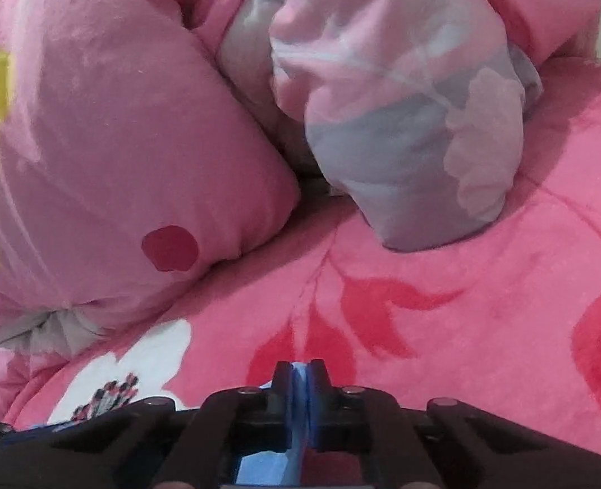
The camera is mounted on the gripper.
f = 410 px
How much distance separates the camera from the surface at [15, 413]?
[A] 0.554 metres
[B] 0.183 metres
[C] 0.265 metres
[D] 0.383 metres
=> D
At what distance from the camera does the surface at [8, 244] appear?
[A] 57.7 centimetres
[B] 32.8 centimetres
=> B
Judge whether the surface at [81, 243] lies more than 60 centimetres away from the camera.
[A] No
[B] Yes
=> A
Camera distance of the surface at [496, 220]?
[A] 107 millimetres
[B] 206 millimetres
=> B
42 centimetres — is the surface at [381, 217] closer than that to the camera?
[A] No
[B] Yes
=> B
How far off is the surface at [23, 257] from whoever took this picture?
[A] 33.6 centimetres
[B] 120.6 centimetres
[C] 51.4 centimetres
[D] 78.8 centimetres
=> A
